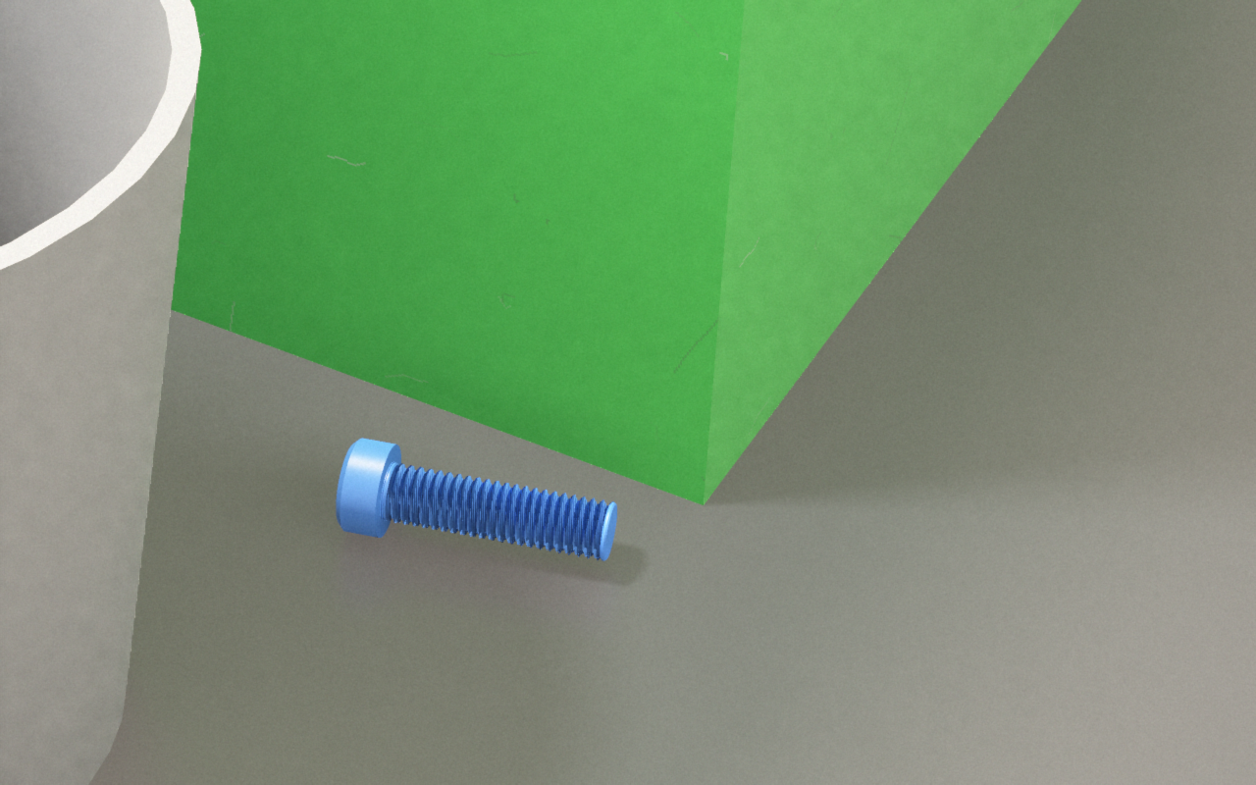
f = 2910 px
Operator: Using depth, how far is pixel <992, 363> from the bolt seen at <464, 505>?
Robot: about 86 millimeters
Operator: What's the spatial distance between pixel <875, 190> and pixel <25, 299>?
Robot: about 169 millimeters
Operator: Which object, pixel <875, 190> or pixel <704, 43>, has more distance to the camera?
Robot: pixel <875, 190>
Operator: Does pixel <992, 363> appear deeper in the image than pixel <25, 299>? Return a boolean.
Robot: true
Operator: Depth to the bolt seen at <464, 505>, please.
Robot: about 374 millimeters
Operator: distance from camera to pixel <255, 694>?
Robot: about 358 millimeters
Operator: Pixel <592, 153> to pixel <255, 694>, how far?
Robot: about 79 millimeters
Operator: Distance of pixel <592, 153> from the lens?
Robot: about 363 millimeters
